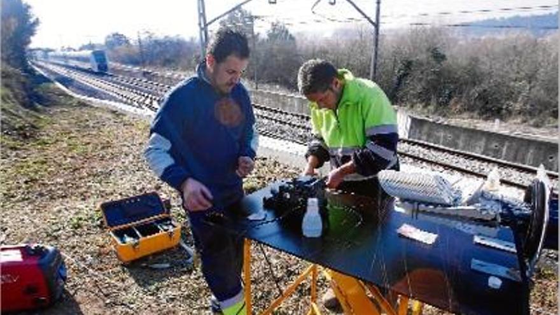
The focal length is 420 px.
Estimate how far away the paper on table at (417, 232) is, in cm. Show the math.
Endpoints: (398, 228), (436, 240)
Actual span ~ 22.0 cm
Span in the image = sqrt((436 - 398)**2 + (240 - 228)**2) = 40 px
Distance = focal length * actual span / span in the image = 420 * 22.0 / 40 = 231.0 cm
